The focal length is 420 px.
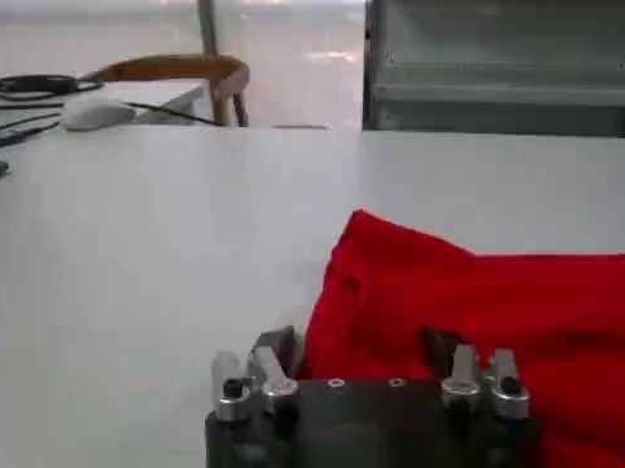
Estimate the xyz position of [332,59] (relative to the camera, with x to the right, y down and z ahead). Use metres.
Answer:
(0.087, -0.731, 1.758)

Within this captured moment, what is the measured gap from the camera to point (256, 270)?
0.286m

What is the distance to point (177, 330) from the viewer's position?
0.780ft

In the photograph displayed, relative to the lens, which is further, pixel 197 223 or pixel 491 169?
pixel 491 169

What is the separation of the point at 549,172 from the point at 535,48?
1.258 m

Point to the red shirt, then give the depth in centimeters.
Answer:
(536, 318), 21.2 centimeters

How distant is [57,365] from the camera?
218mm

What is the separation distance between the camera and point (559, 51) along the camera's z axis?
1.402 meters

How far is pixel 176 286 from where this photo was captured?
0.901 feet

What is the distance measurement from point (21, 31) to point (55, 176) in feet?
6.569

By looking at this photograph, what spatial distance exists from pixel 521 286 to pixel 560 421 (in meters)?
0.089

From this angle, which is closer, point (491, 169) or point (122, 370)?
point (122, 370)

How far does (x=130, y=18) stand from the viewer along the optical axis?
1.846 metres

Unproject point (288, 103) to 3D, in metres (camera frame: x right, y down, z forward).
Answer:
(-0.105, -0.581, 1.888)

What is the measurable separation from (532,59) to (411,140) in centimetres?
120.2

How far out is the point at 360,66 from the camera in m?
1.739

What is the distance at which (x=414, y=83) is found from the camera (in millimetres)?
1211

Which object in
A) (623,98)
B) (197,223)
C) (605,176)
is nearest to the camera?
(197,223)
